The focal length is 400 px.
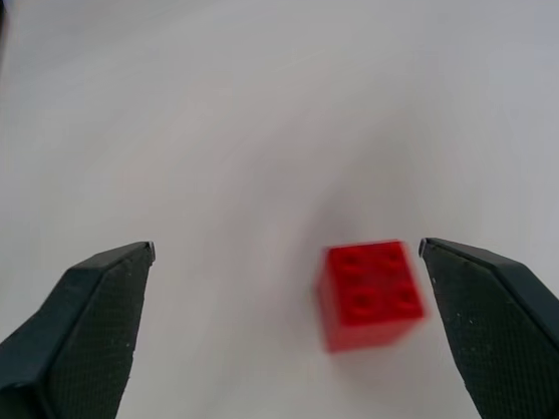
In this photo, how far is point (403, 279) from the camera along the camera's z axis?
5.55 inches

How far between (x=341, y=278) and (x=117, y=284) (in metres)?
0.087

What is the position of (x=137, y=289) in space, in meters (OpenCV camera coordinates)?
(-0.033, 0.019, 0.091)

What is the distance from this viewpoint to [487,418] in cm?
7.4

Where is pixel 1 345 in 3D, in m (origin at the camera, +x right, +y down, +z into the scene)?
(-0.043, 0.021, 0.058)

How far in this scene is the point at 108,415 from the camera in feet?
0.234

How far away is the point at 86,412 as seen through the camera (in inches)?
2.47

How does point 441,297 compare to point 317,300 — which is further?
point 317,300

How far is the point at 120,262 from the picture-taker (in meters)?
0.081

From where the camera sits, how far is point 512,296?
69mm

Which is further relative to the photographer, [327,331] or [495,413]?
[327,331]

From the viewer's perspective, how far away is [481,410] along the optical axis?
3.01 inches

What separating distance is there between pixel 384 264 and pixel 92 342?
106mm

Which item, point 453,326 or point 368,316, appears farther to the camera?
point 368,316

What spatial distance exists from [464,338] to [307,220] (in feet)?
0.403

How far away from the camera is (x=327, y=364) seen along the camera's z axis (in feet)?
0.520

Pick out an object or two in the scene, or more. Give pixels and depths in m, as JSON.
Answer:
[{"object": "red cube", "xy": [370, 295], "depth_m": 0.139}]
